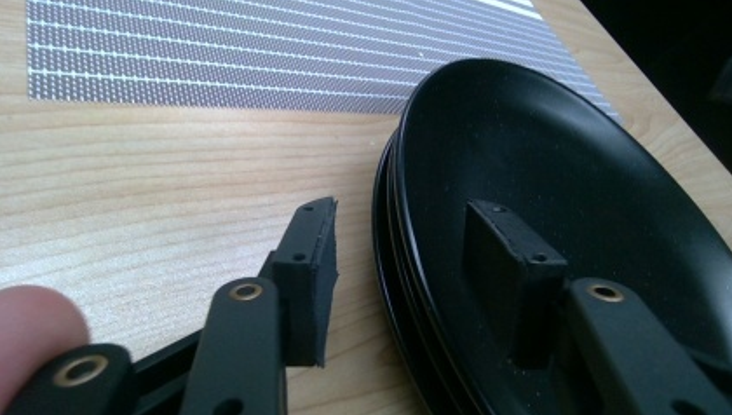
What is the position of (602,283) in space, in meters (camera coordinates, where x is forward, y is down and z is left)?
(0.070, 0.014, -0.044)

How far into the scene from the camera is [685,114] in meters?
1.022

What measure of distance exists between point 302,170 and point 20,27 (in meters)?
0.114

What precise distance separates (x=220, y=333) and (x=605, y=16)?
1410mm

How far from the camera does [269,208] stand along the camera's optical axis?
14.8cm

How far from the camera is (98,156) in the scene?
12.9 cm

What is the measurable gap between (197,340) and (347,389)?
0.074 metres

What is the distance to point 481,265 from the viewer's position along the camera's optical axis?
0.091m

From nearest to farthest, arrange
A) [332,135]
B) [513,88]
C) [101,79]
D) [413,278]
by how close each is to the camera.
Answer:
1. [413,278]
2. [101,79]
3. [332,135]
4. [513,88]

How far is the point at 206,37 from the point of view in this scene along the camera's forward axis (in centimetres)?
17.9

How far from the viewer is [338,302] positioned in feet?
0.465

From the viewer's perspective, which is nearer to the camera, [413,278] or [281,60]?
[413,278]

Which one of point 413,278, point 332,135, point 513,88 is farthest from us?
point 513,88

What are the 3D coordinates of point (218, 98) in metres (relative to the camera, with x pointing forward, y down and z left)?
(0.164, -0.047, 0.064)

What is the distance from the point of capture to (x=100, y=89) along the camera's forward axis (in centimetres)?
14.1

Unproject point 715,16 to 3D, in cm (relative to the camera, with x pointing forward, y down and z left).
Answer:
(94.7, -48.2, -88.1)

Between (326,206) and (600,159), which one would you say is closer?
(326,206)

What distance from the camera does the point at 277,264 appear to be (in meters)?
0.073

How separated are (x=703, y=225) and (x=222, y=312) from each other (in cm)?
25.8

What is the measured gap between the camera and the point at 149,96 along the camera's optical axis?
0.148 metres

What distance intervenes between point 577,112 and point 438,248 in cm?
14.1

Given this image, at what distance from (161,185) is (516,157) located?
0.172 meters
